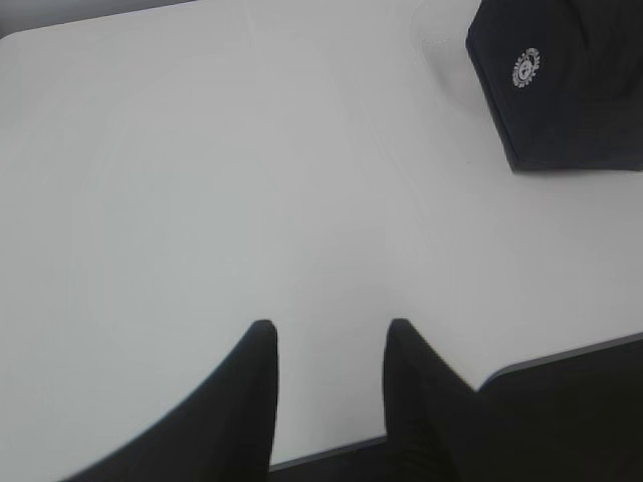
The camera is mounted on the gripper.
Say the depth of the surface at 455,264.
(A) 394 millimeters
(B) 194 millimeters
(A)

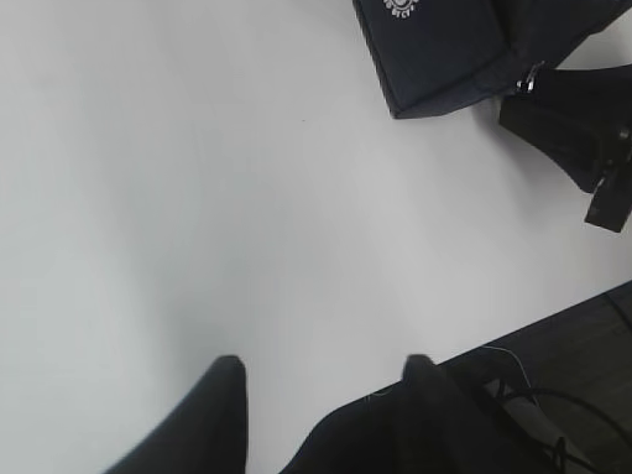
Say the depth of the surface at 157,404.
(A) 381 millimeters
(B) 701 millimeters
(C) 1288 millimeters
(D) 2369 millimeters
(A)

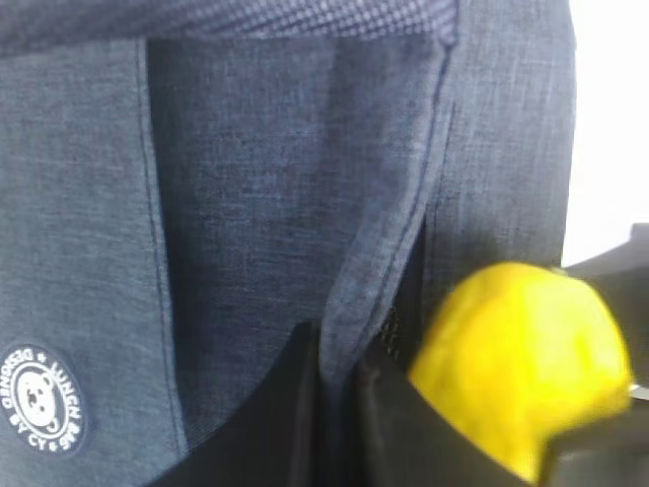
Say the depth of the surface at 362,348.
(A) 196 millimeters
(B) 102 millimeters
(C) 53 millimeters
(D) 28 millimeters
(B)

